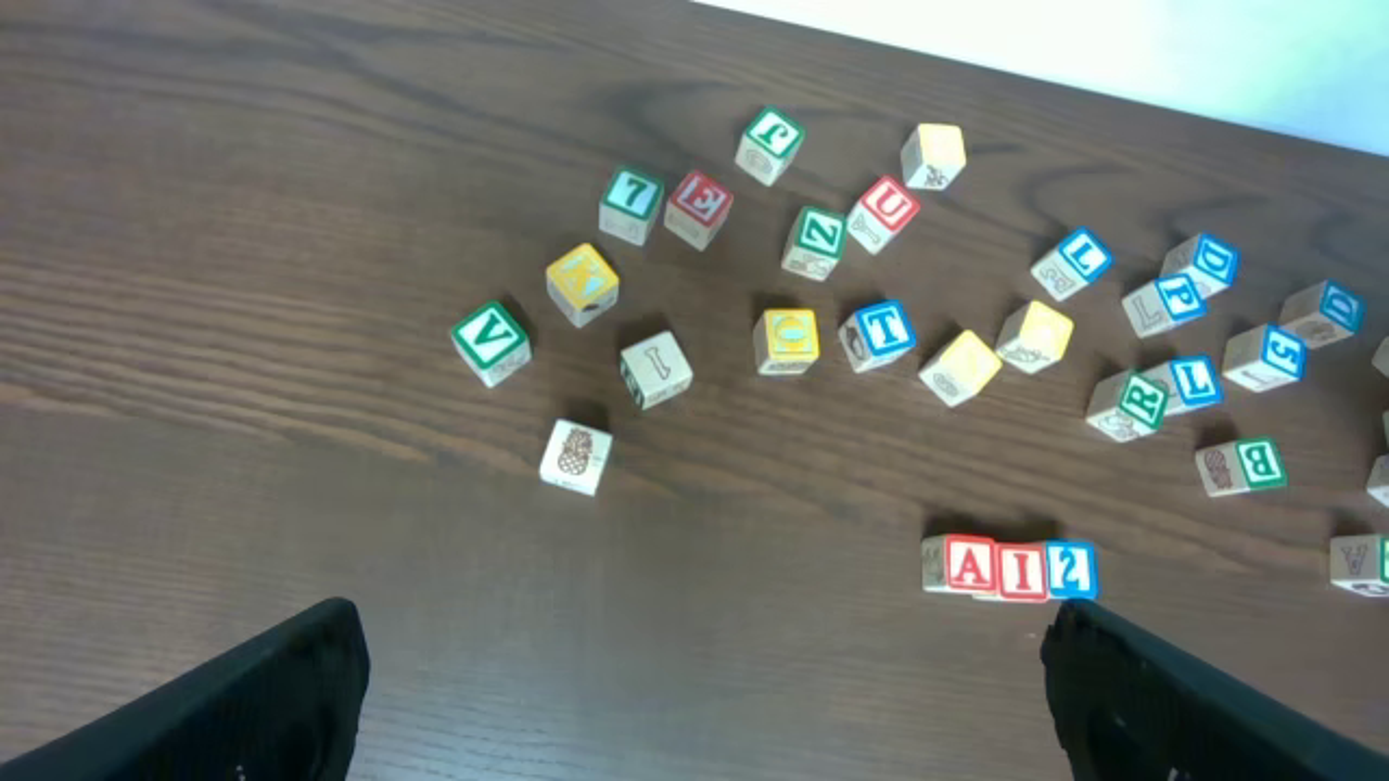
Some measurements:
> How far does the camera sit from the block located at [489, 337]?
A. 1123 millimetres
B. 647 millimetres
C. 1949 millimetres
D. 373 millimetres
D.
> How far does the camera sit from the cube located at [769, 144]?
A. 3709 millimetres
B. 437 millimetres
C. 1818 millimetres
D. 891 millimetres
B.
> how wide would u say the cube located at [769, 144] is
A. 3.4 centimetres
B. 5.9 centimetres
A.
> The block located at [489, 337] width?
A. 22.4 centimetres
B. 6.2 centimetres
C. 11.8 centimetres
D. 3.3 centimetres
D.
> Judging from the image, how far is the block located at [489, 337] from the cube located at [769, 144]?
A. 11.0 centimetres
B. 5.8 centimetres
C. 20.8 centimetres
C.
